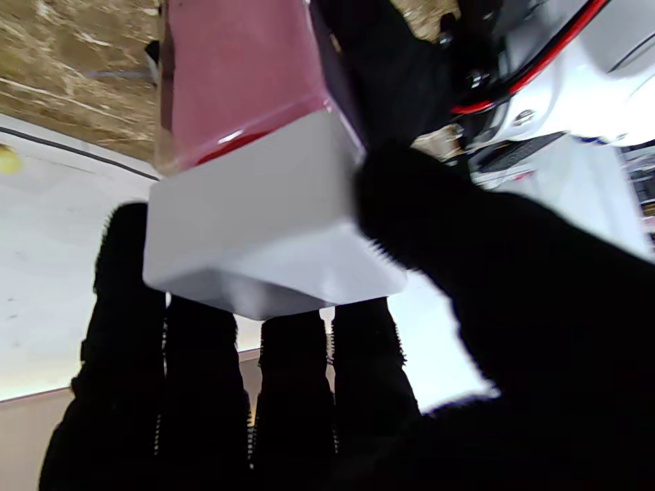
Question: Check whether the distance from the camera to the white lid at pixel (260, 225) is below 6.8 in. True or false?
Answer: True.

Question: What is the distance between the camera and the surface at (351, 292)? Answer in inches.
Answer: The camera is 4.3 in from the surface at (351, 292).

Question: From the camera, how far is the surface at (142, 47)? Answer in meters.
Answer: 0.377 m or so.

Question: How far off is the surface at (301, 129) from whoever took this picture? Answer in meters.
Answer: About 0.085 m.

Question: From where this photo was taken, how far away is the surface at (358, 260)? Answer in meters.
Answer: Estimated at 0.090 m.

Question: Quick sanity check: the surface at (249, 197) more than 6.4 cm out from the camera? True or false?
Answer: True.

